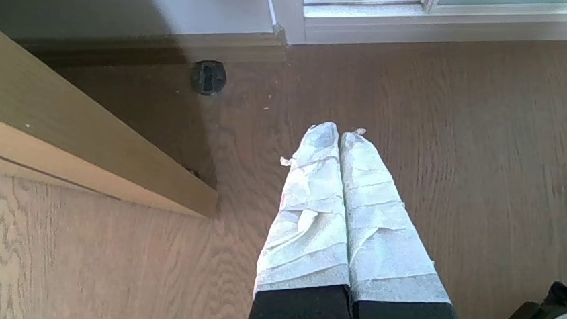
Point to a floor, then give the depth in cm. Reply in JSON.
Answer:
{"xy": [256, 127], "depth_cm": 74.4}

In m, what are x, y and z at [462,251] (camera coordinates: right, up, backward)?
(0.278, -0.142, -0.667)

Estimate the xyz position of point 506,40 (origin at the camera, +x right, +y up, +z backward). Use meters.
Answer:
(0.389, 0.207, -0.746)

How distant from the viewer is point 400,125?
72.5cm

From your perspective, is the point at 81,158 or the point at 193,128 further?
the point at 193,128

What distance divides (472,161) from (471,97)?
11.2cm

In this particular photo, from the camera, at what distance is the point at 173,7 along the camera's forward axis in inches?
25.08

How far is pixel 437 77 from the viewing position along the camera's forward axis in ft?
2.43

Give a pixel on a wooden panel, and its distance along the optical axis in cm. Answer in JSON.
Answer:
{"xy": [31, 120], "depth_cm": 26.6}

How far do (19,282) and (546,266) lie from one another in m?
0.83

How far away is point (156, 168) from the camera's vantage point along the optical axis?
45.1cm

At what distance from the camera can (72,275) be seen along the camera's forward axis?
2.310 feet

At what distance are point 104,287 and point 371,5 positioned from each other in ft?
2.04

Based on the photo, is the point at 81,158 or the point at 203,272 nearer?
the point at 81,158

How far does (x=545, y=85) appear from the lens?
0.72 metres

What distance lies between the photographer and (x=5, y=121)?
24.6cm

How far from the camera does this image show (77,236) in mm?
719

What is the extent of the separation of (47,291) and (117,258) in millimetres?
124
